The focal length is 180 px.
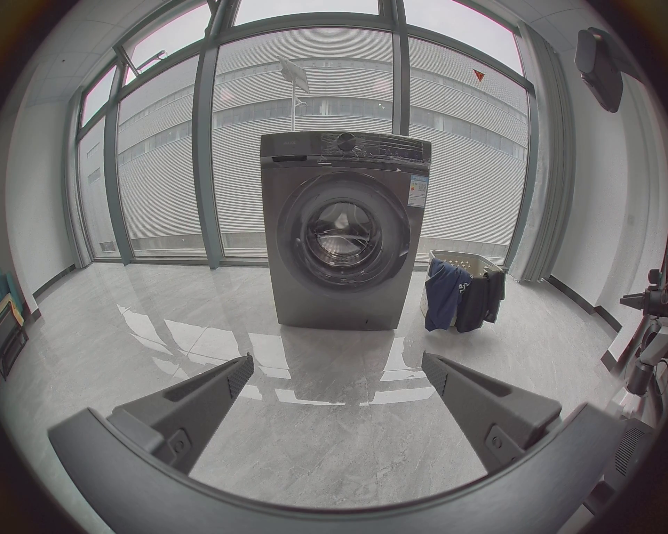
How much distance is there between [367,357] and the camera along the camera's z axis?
722mm

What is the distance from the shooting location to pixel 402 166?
1.746 feet

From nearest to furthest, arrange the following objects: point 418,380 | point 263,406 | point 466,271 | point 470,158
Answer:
point 263,406, point 418,380, point 466,271, point 470,158

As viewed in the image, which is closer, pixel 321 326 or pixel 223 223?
pixel 321 326

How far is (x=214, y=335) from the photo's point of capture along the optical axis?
2.542 feet

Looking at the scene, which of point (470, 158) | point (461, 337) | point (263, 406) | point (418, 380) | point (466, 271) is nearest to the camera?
point (263, 406)

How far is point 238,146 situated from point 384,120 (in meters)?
1.11

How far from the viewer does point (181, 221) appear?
1.38 meters

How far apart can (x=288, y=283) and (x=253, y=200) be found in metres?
0.94

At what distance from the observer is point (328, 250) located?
0.69 metres

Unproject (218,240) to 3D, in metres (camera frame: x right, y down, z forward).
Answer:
(-1.022, -0.231, 1.442)

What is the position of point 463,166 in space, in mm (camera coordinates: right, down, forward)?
(1085, -839, 1187)

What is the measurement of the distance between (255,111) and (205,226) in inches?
38.74

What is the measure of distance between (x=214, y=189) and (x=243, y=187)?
0.28 m

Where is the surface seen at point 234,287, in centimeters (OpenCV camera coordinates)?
(-70.3, 14.7, 118.4)

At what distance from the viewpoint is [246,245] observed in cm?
149.3

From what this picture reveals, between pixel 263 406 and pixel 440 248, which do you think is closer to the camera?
pixel 263 406

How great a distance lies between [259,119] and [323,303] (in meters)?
1.37

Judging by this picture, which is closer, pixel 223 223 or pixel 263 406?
pixel 263 406

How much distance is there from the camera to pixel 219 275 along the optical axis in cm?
132.7

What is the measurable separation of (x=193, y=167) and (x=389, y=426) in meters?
1.89

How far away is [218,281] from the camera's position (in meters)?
1.26

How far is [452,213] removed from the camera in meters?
1.37
